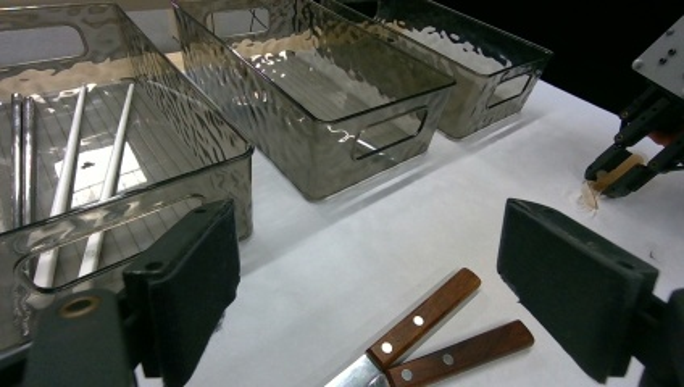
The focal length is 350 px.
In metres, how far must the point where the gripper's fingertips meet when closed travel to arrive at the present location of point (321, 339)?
0.121

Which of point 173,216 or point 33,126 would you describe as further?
point 33,126

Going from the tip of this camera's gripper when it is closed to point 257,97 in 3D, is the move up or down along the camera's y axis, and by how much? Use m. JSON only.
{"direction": "up", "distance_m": 0.086}

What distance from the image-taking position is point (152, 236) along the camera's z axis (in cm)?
23.3

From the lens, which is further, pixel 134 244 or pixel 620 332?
pixel 134 244

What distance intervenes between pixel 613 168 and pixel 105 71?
523 millimetres

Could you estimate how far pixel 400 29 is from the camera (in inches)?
21.89

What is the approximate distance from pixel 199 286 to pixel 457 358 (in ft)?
0.564

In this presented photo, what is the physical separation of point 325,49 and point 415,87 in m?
0.156

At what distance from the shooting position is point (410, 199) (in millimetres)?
302

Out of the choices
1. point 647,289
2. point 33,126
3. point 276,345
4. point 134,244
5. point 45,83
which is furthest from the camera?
point 45,83

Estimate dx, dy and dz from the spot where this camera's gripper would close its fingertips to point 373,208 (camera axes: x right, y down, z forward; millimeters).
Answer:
(16, 5, 174)

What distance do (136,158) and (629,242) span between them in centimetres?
42.5

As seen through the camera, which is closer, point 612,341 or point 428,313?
point 612,341

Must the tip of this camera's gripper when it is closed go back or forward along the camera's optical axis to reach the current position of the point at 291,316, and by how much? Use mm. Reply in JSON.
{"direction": "forward", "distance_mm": 97}

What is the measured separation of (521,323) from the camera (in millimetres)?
217

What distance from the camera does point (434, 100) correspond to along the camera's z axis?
297 mm

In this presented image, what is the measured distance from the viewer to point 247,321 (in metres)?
0.205

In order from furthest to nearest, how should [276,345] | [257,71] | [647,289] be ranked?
[257,71]
[276,345]
[647,289]

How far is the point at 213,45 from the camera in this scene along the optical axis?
12.36 inches

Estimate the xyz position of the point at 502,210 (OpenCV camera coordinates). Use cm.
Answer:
(14.2, 1.5, 30.9)

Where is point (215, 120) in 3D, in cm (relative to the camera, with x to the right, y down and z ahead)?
(-8.3, -4.8, 22.9)

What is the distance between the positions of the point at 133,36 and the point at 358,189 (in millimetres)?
246

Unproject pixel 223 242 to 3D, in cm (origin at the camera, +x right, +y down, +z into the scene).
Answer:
(-2.9, 1.2, 8.6)

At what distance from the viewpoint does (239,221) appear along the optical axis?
23.0cm

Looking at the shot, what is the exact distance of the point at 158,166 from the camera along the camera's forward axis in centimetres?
28.3

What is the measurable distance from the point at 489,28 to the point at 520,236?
45.6 centimetres
